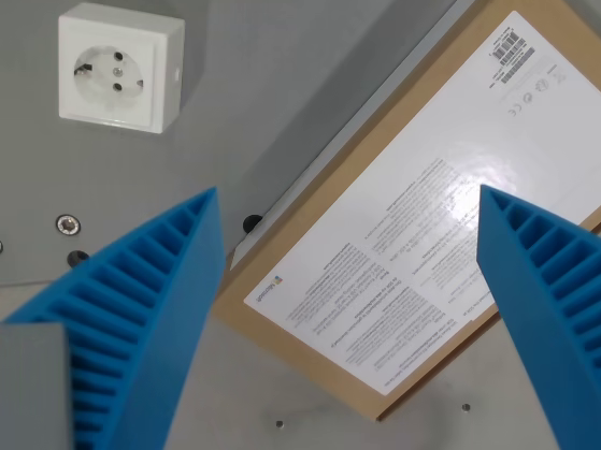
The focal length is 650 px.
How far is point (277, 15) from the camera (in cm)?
41.5
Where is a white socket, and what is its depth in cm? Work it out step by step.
Pixel: (120, 55)
Opposite edges: (109, 125), (128, 9)
Size in the image = sqrt((128 - 109)^2 + (125 - 9)^2) = 118 px
True size ≈ 7.2 cm
Distance from the camera = focal length * true size / size in the image = 650 * 7.2 / 118 = 39.7 cm
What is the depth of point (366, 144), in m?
0.390
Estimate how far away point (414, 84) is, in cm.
37.5
